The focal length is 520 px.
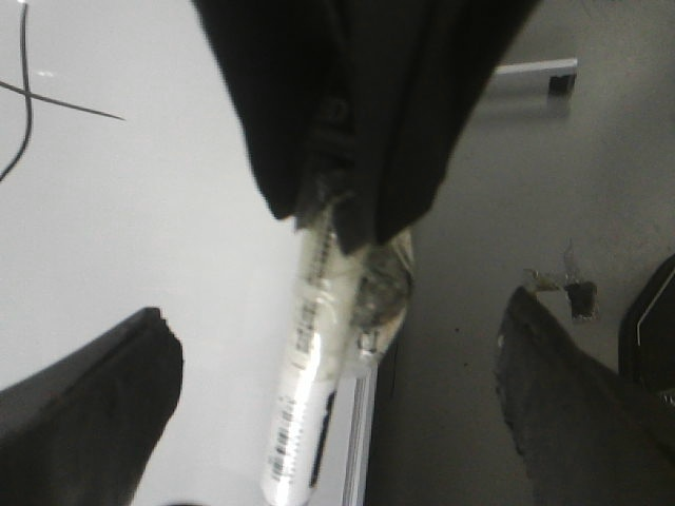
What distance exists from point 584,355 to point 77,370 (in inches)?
3.36

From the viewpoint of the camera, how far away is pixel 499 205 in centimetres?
108.5

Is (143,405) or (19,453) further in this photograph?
(143,405)

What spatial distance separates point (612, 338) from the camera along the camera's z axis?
3.014ft

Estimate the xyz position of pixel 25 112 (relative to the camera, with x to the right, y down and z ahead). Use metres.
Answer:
(-0.166, -0.062, 0.277)

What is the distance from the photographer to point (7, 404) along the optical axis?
6.9cm

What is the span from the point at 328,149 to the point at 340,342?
0.150 feet

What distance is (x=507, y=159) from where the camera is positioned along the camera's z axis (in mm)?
1113

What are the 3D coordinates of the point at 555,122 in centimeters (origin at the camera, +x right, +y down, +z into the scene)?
(45.9, -22.6, 110.2)

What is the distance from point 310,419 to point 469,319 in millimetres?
951

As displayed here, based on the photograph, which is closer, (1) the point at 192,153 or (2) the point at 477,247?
(1) the point at 192,153

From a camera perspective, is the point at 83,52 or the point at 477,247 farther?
the point at 477,247

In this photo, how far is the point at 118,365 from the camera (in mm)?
91

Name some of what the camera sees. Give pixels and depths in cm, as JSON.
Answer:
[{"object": "marker", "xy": [312, 390], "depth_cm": 12.2}, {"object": "dark floor", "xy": [463, 211], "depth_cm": 111.0}]

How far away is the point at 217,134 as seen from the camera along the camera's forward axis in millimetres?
342

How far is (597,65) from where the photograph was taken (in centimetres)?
110.9

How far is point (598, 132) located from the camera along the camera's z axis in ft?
3.472

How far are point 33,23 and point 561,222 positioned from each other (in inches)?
37.80
